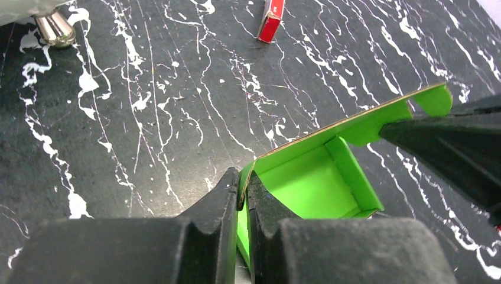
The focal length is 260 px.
The side of the gripper that the paper box at <310, 173> is on is the right.
The forward offset of the paper box at <310, 173> from the gripper's fingertips along the gripper's pointing direction is 0.052 m.
